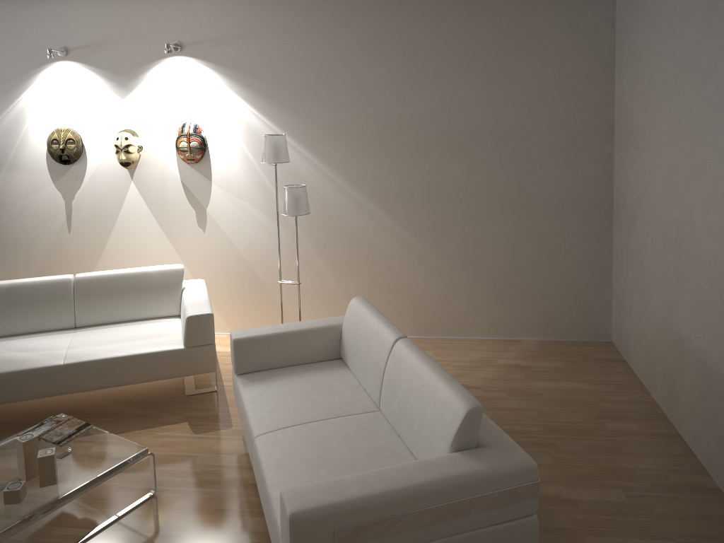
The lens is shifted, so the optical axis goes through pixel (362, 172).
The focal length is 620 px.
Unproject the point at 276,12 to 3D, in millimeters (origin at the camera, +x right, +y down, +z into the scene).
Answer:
(-662, -1245, 4814)

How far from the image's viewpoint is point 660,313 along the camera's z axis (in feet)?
12.1

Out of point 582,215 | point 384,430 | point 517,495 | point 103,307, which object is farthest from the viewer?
point 582,215

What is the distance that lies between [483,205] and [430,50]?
4.11ft

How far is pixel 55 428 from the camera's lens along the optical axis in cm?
305

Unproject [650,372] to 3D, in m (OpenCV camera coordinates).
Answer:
(1.81, 1.25, 3.87)

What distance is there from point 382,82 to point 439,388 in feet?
9.15

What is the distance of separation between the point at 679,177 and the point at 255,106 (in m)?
3.05

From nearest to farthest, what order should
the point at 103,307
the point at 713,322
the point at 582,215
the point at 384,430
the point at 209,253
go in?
1. the point at 384,430
2. the point at 713,322
3. the point at 103,307
4. the point at 582,215
5. the point at 209,253

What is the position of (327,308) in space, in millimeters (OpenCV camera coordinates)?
(-283, 1102, 5009)

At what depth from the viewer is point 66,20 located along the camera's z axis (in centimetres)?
503

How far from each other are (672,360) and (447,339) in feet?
5.83

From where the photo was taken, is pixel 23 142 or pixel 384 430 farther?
pixel 23 142

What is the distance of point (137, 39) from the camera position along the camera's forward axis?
196 inches

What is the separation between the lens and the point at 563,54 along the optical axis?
4.58 metres

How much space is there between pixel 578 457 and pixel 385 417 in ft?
3.66

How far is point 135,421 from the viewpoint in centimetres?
372

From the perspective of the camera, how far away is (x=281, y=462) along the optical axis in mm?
2538

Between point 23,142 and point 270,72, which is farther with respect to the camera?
point 23,142

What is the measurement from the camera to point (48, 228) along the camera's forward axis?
17.2ft

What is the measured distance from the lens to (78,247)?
5227mm

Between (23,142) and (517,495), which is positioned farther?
(23,142)

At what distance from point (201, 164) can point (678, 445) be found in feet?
12.3
